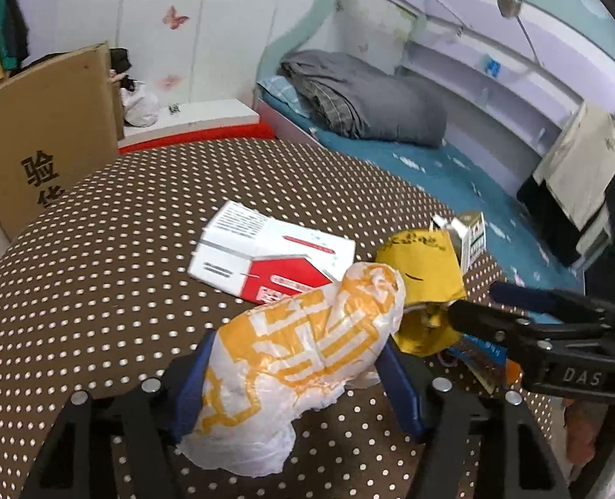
which nearer the red-and-white box seen at <271, 255> vs the yellow bag seen at <427, 285> - The yellow bag
which nearer the orange-and-white plastic bag seen at <305, 355> vs the point at <155, 291> - The orange-and-white plastic bag seen at <305, 355>
which nearer the point at <395, 354> vs the point at <226, 250> - The point at <395, 354>
which nearer the point at <510, 172> vs the point at <243, 282> - The point at <243, 282>
depth of the point at <129, 394> - 6.0 cm
depth reading for the point at <264, 465> - 7.2 cm
